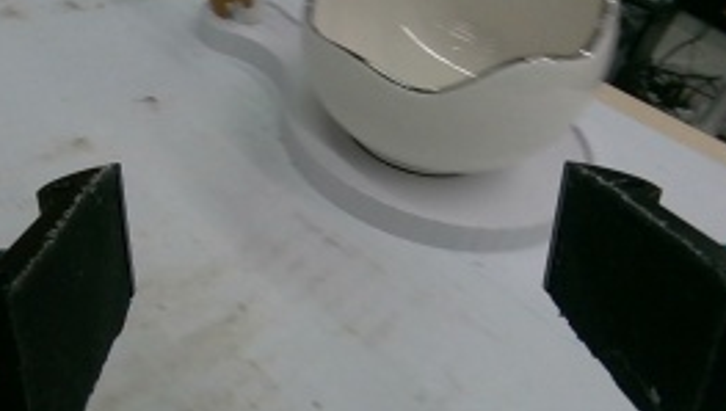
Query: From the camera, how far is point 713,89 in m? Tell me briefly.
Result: 2.016 metres.
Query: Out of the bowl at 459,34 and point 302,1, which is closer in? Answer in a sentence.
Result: That's the bowl at 459,34.
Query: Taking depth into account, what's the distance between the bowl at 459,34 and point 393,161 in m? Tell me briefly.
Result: Close to 0.095 metres.
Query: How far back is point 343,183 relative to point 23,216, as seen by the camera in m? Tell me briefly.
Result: 0.044 metres more distance.
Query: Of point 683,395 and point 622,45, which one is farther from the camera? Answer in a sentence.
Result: That's point 622,45.
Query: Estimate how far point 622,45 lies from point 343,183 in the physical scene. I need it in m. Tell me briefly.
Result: Just about 1.580 metres.
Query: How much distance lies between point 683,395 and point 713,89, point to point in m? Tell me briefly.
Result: Straight line: 2.226 metres.
